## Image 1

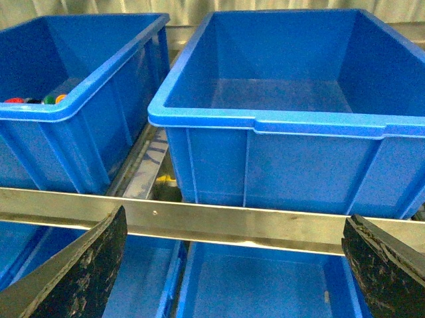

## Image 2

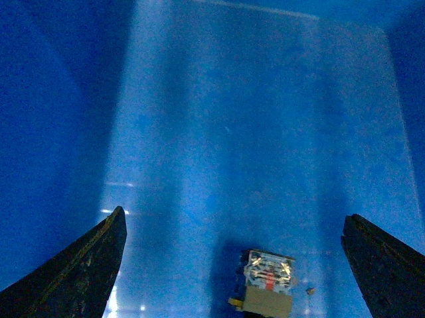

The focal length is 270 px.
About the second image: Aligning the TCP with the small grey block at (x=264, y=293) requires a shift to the right.
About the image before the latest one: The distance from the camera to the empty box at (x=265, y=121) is 252 mm.
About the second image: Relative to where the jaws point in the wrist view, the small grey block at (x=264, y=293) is 86 mm down.
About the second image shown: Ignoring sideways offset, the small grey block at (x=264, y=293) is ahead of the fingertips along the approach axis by 27 mm.
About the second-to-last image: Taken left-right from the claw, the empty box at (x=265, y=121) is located 42 mm right.
